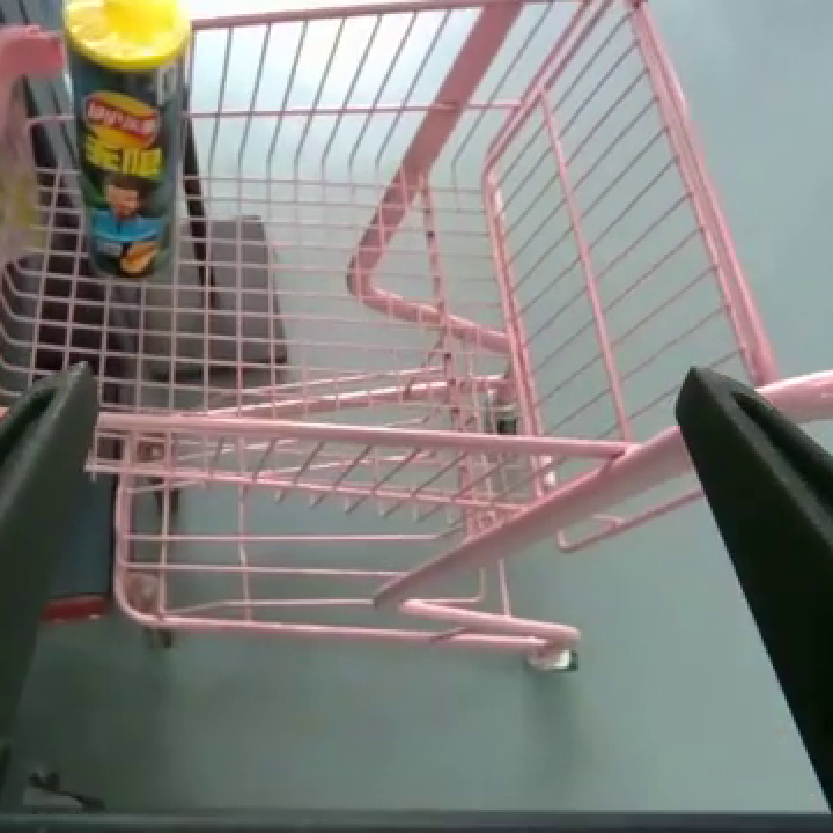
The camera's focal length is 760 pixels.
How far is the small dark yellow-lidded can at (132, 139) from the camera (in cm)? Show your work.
Real span: about 6.4 cm
Opposite edges: (79, 139), (183, 139)
Apparent span = 183 - 79 = 104 px
Depth = focal length * real span / apparent span = 760 * 6.4 / 104 = 46.8 cm
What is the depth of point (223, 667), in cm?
106.3
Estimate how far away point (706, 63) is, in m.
1.645
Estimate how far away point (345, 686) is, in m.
1.070
